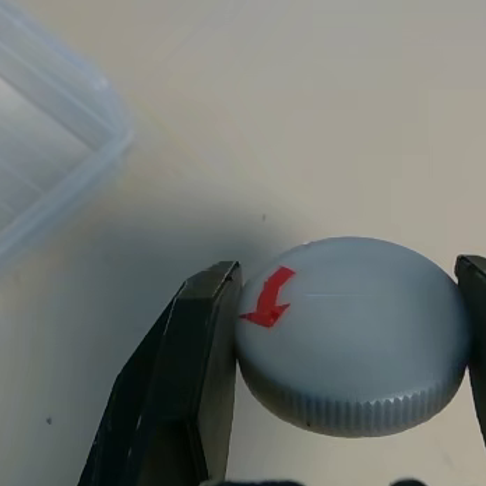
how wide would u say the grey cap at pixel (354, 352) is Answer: 1.8 in
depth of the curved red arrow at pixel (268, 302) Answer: 4.4 in
